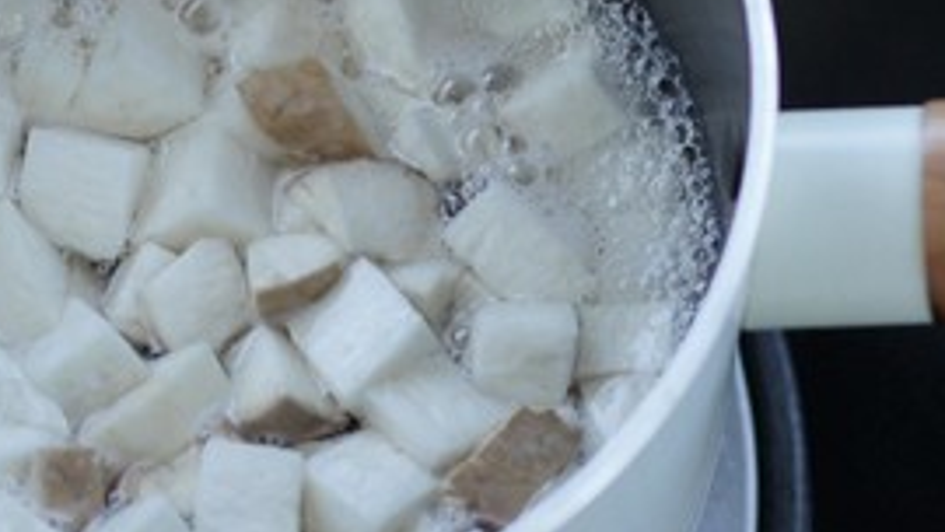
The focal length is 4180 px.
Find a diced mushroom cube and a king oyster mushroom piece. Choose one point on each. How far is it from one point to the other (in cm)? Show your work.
Diced mushroom cube: pixel (365, 208), depth ≈ 59.2 cm
King oyster mushroom piece: pixel (512, 467), depth ≈ 56.6 cm
Difference across the image ≈ 4.1 cm
Depth difference = 59.2 - 56.6 = 2.6 cm
Distance = √(difference across the image² + depth difference²) = √(4.1² + 2.6²) = 4.9 cm
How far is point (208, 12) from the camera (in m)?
0.62
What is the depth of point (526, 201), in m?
0.60
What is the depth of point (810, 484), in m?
0.65
